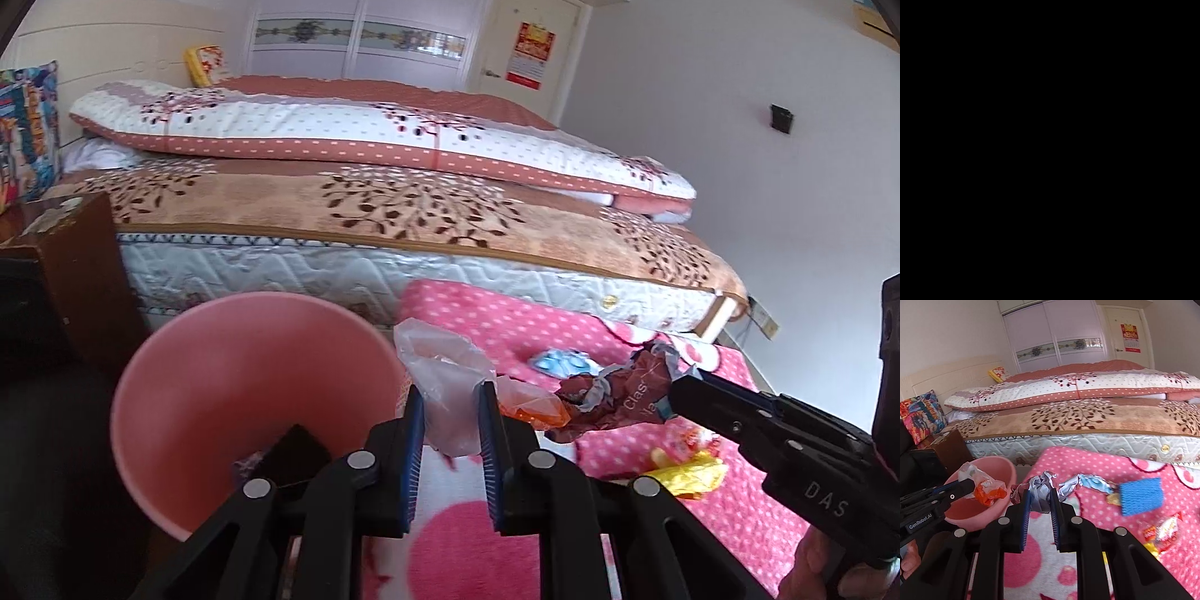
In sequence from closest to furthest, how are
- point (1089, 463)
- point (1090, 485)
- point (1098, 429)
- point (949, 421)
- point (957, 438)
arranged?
point (1090, 485) → point (1089, 463) → point (1098, 429) → point (957, 438) → point (949, 421)

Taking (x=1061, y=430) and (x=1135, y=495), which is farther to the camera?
(x=1061, y=430)

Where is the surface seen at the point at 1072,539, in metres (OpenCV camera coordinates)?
(0.013, 0.047, 0.066)

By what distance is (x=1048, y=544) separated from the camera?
0.20 meters

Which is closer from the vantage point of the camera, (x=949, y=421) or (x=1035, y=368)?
(x=949, y=421)

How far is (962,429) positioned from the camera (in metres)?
0.78

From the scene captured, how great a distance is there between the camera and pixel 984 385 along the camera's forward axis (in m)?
1.57

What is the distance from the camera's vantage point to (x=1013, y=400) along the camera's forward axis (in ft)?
2.57

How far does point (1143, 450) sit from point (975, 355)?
202.3 cm

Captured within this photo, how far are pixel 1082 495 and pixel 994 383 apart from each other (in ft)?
6.42

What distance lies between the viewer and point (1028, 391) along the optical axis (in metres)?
0.75

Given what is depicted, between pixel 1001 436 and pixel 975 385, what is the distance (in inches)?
48.11

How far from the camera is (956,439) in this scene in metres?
0.62

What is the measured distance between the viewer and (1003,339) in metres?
2.05

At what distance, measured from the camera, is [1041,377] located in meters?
1.39

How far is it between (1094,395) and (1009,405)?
47.7cm

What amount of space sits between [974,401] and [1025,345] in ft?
7.25

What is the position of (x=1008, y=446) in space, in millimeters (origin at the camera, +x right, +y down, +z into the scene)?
(-198, -18, 672)

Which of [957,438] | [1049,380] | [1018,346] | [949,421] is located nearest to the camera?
[957,438]

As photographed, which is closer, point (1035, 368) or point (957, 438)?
point (957, 438)

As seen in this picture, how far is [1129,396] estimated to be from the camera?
25.16 inches

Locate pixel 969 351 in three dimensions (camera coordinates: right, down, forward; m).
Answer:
(-0.971, -1.259, 1.299)

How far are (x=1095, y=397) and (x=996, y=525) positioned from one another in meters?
0.74
